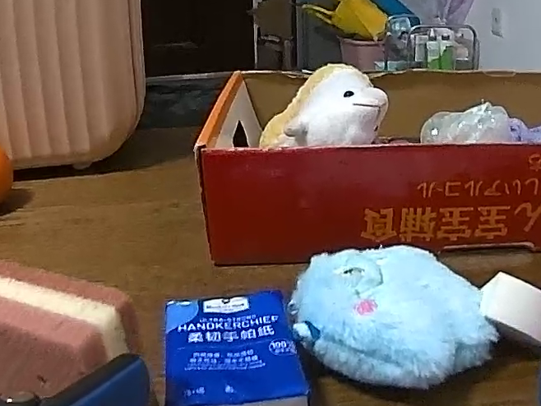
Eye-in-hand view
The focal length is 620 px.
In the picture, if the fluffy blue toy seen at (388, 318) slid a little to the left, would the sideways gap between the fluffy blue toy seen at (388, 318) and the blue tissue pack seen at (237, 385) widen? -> no
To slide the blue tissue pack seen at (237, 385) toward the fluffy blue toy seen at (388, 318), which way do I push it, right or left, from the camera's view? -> right
